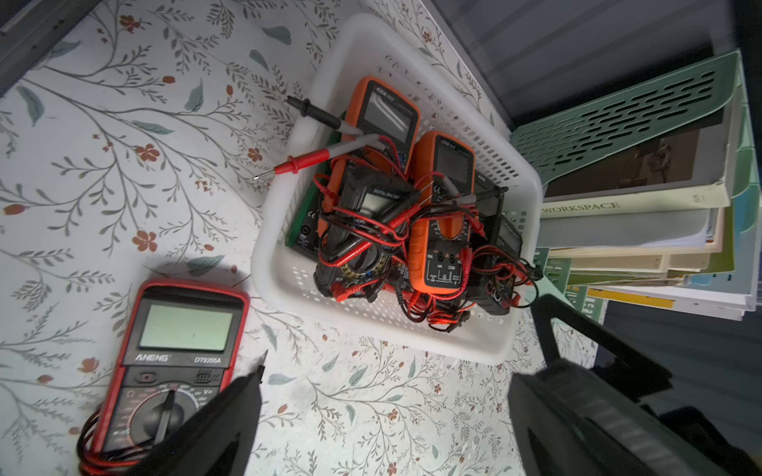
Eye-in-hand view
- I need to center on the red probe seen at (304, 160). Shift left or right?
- I'd say left.
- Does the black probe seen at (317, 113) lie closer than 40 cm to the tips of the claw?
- Yes
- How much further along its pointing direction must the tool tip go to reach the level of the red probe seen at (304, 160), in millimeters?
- 146 mm ahead.
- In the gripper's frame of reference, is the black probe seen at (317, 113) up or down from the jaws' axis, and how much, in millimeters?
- Go 75 mm up.
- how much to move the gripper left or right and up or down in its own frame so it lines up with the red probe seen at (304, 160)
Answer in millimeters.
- It's 58 mm left and 45 mm up.
